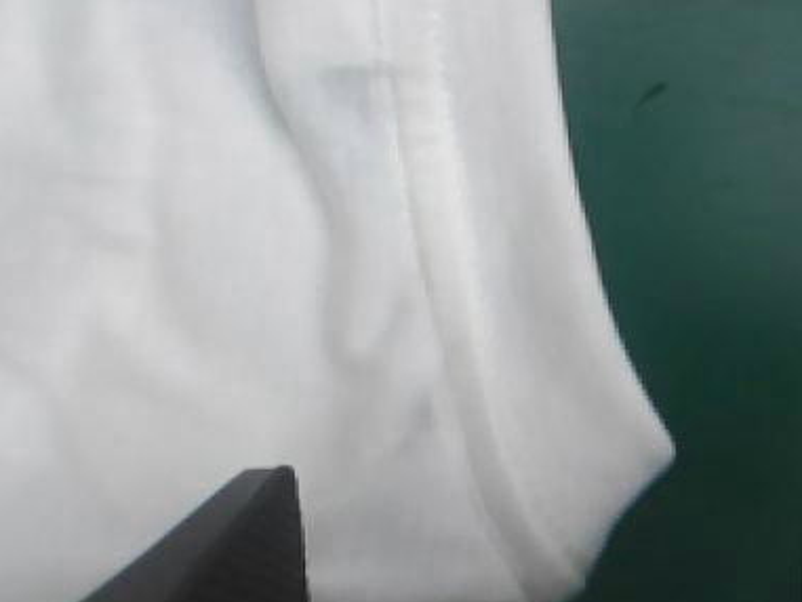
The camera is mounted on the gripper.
fingertips—the T-shirt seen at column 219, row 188 distance?
About 68 mm from the T-shirt.
